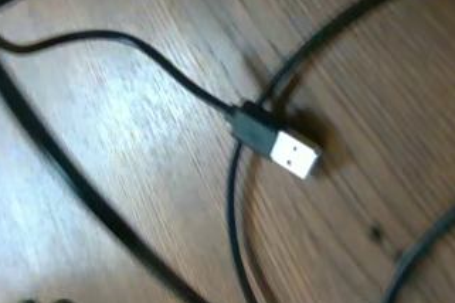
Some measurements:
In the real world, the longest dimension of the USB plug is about 3.3 cm.
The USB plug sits 15.0 cm from the camera.
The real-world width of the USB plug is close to 1.3 cm.
